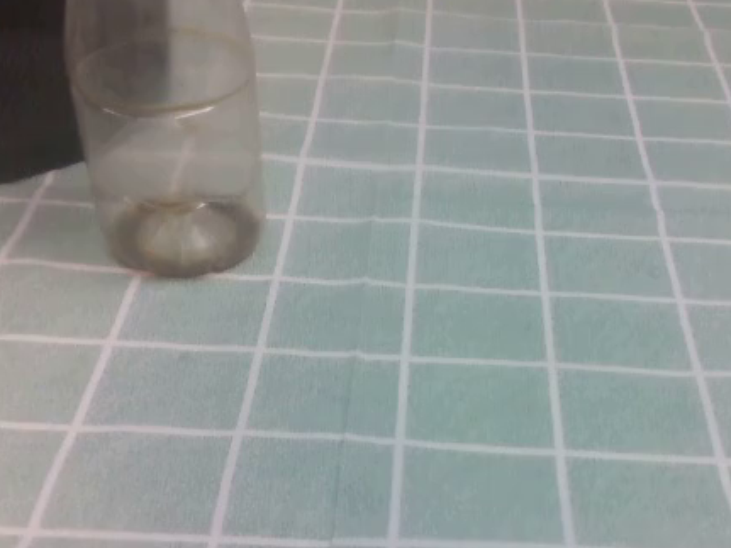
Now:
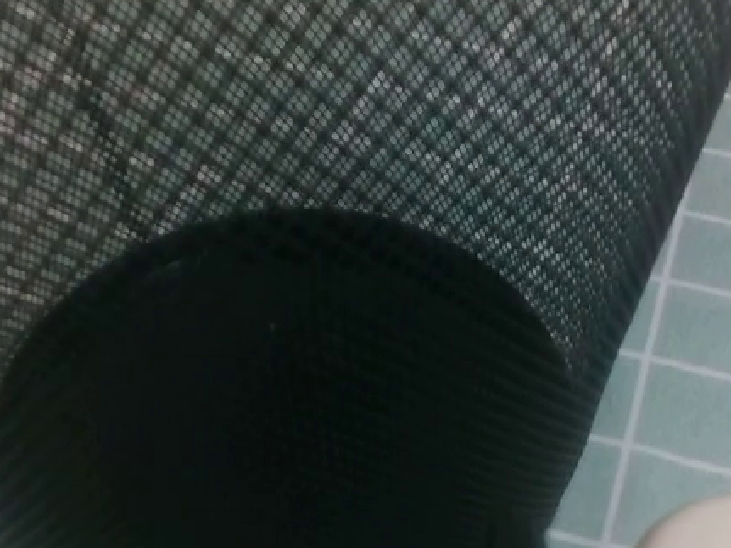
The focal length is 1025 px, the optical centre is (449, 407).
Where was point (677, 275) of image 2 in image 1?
[255, 4]
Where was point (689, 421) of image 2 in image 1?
[264, 62]
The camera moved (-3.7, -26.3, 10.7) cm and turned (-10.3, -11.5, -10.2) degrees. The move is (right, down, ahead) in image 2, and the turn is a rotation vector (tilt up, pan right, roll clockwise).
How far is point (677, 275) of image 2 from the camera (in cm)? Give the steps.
Match in image 1: (255, 4)
Lens distortion: small
Without the rotation = (255, 4) rotated by (10.3, 11.5, 10.2) degrees = (552, -234)
Parallax in y = -234 - 275 = -509 px
Pixels from centre = -234 - 407 = -641 px
Depth = (focal length × move down - pixels from centre × move ahead) / parallax = (1025 × (-26.3) - (-641) × 10.7) / (-509) = (-26957.5 - (-6858.7)) / (-509) = -20098.8 / (-509) = 39.5 cm
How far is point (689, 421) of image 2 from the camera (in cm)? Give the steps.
Match in image 1: (264, 62)
Lens distortion: small
Without the rotation = (264, 62) rotated by (10.3, 11.5, 10.2) degrees = (550, -165)
Parallax in y = -165 - 421 = -586 px
Pixels from centre = -165 - 407 = -572 px
Depth = (focal length × move down - pixels from centre × move ahead) / parallax = (1025 × (-26.3) - (-572) × 10.7) / (-586) = (-26957.5 - (-6120.4)) / (-586) = -20837.1 / (-586) = 35.6 cm
